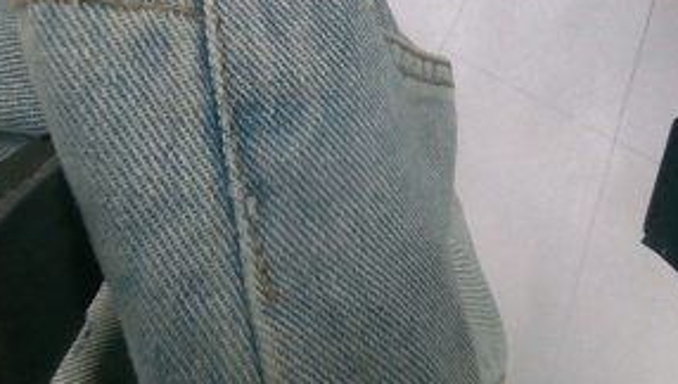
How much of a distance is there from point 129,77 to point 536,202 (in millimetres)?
187

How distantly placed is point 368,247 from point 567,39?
230mm

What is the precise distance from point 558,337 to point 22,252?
0.612ft

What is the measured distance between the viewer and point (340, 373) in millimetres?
72

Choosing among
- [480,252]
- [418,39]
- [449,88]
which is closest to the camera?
[449,88]

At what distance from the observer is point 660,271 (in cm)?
21.4

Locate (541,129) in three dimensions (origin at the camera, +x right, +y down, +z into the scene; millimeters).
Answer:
(93, -29, 231)

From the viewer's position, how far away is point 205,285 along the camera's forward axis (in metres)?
0.07

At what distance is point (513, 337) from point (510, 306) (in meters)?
0.01

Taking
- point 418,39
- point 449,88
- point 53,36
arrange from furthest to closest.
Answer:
point 418,39, point 449,88, point 53,36

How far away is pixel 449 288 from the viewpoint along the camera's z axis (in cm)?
8.0

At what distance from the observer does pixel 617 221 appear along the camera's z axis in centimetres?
22.0

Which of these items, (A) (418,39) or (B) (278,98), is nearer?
(B) (278,98)

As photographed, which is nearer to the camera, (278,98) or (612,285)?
(278,98)

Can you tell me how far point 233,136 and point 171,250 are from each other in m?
0.02

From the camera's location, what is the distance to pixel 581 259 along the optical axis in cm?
21.0

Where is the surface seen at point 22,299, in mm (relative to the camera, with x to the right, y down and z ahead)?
(-39, 13, 64)

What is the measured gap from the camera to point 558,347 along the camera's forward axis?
0.19 meters

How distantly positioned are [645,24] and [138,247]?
29.5cm

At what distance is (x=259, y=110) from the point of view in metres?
0.07

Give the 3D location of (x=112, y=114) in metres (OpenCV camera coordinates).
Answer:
(-0.029, -0.010, 0.067)

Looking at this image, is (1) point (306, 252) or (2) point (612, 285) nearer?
(1) point (306, 252)

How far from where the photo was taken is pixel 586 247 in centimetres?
21.3
